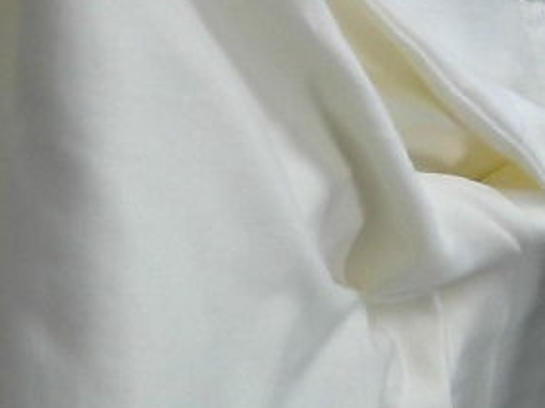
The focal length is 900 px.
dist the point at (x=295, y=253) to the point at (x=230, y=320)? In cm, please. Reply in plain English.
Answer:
Going straight from the point at (x=295, y=253) to the point at (x=230, y=320) covers 2.3 centimeters.
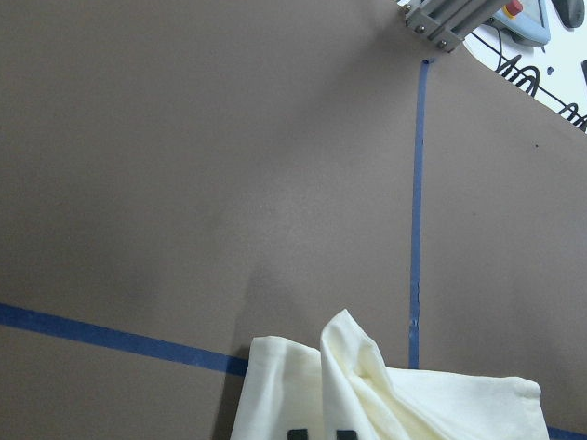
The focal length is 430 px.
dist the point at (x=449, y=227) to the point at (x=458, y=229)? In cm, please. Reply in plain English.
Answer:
Going straight from the point at (x=449, y=227) to the point at (x=458, y=229) covers 1.1 centimeters.
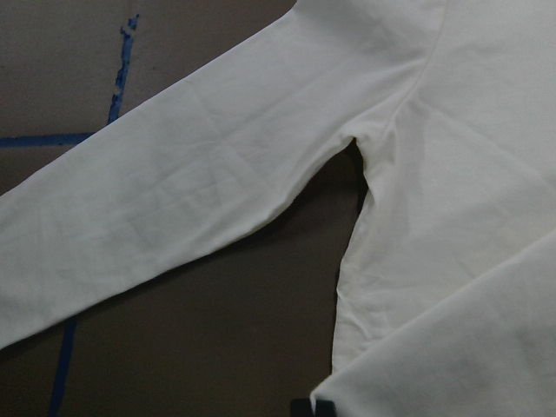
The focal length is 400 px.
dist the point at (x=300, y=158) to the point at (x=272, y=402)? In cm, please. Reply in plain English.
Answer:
Going straight from the point at (x=300, y=158) to the point at (x=272, y=402) covers 15.5 centimeters.
